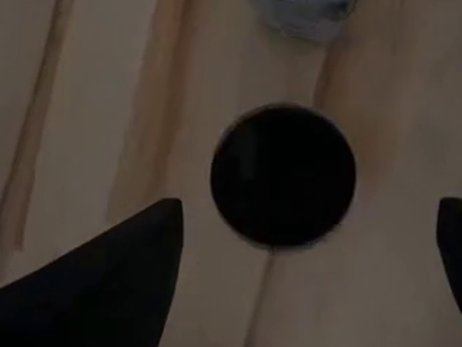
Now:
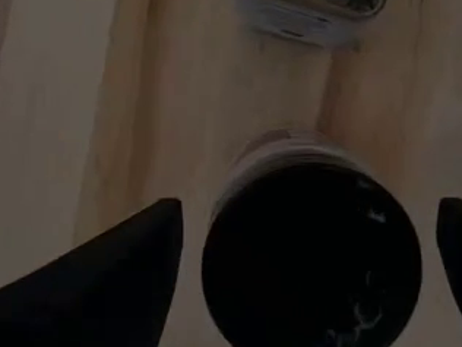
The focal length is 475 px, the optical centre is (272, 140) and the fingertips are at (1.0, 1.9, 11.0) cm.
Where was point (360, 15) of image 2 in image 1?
[337, 18]
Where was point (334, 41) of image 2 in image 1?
[324, 38]
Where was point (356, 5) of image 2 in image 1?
[334, 10]
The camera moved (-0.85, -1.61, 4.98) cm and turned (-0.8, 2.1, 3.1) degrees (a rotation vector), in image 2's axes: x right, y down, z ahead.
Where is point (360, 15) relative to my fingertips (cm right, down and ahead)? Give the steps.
In image 1: (337, 18)
Lens distortion: small
Without the rotation = (337, 18) rotated by (0.8, -2.1, -3.1) degrees = (313, 9)
Parallax in x = 313 − 360 = -47 px
Pixels from centre = 313 − 272 = 41 px
Depth = (focal length × move right − pixels from centre × move ahead) / parallax = (475 × (-0.85) − 41 × 4.98) / (-47) = (-403.75 − 204.18) / (-47) = -607.93 / (-47) = 12.9 cm
Right of the camera = (x − centre x) × depth / focal length = (360 − 272) × 12.9 / 475 = 2.4 cm
Down from the camera = (y − centre y) × depth / focal length = (15 − 140) × 12.9 / 475 = -3.4 cm
From the fingertips = (right, down, depth) − fingertips = (2.4, -3.4, 12.9) − (1.0, 1.9, 11.0) = (1.4, -5.3, 1.9) cm
Between the fingers? no
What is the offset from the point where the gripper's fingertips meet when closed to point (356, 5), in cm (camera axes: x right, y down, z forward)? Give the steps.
In image 1: (334, 10)
Lens distortion: small
Without the rotation = (334, 10) rotated by (0.8, -2.1, -3.1) degrees = (309, 1)
Parallax in x = 309 − 356 = -47 px
Pixels from centre = 309 − 272 = 37 px
Depth = (focal length × move right − pixels from centre × move ahead) / parallax = (475 × (-0.85) − 37 × 4.98) / (-47) = (-403.75 − 184.26) / (-47) = -588.01 / (-47) = 12.5 cm
Right of the camera = (x − centre x) × depth / focal length = (356 − 272) × 12.5 / 475 = 2.2 cm
Down from the camera = (y − centre y) × depth / focal length = (5 − 140) × 12.5 / 475 = -3.6 cm
From the fingertips = (right, down, depth) − fingertips = (2.2, -3.6, 12.5) − (1.0, 1.9, 11.0) = (1.2, -5.5, 1.5) cm
Between the fingers? no
